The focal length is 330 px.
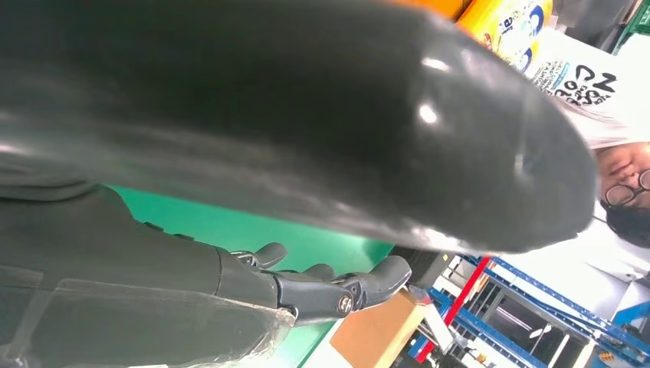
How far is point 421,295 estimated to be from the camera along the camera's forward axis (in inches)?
35.03
